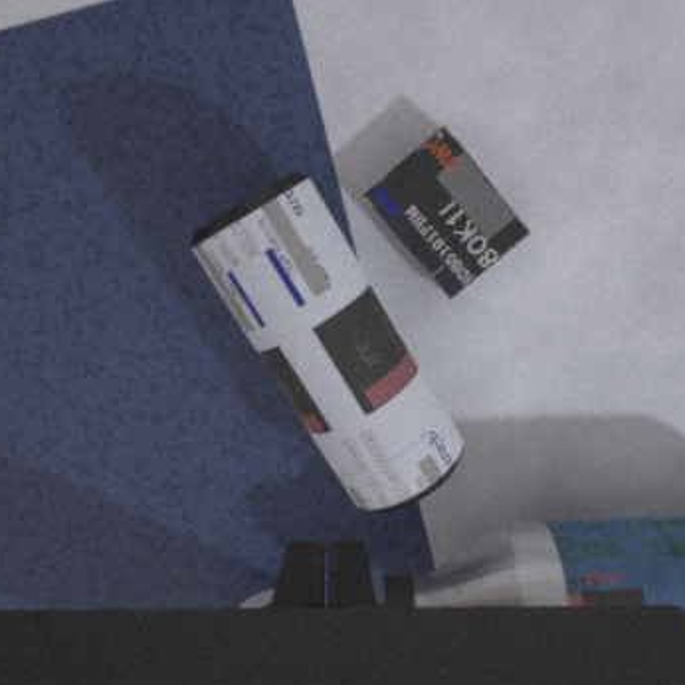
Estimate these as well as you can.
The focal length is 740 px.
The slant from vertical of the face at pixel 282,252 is 76 deg.
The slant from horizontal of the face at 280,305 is 10 deg.
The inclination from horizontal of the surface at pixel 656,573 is 51 deg.
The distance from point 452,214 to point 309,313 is 7.6 centimeters.
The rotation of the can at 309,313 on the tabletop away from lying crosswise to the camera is 59 deg.
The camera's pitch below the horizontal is 76 deg.
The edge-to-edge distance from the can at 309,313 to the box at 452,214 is 1.7 centimeters.
